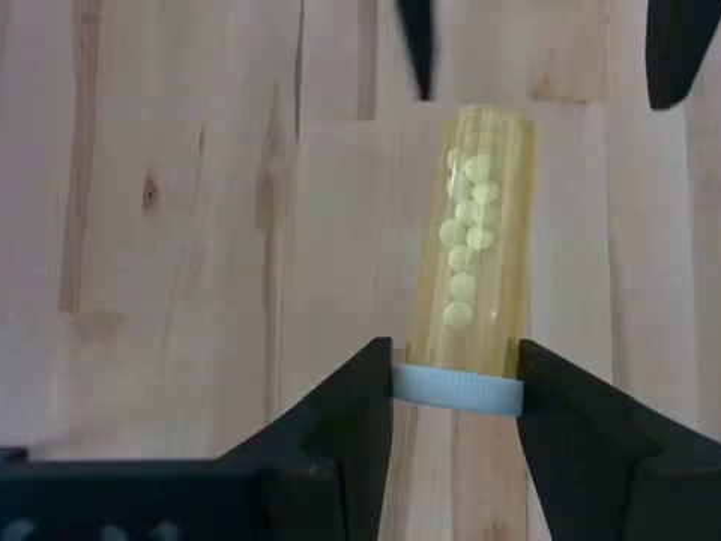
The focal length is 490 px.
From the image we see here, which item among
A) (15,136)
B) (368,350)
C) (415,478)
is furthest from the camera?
(15,136)

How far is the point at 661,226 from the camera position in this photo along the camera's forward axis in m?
0.254

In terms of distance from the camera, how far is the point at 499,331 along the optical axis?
0.094 meters

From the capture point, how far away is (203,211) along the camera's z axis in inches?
11.17

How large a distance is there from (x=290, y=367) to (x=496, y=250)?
0.618ft

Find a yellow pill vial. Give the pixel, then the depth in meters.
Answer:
(473, 233), 0.103 meters

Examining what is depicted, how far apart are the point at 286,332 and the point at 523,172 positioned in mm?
188

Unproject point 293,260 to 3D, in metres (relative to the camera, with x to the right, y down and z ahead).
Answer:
(-0.036, -0.005, 0.275)

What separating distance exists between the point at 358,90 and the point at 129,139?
0.440 feet

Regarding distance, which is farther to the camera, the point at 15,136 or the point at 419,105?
the point at 15,136

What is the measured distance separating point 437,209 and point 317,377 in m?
0.178

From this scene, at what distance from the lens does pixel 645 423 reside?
6.3 cm

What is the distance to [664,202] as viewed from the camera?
0.256 metres

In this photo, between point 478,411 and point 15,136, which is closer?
point 478,411

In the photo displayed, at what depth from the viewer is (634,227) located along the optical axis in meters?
0.256

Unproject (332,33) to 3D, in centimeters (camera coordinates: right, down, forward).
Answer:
(-1.6, -13.8, 28.8)

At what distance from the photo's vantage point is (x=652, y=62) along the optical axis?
0.351 feet

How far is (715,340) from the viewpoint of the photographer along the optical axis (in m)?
0.244
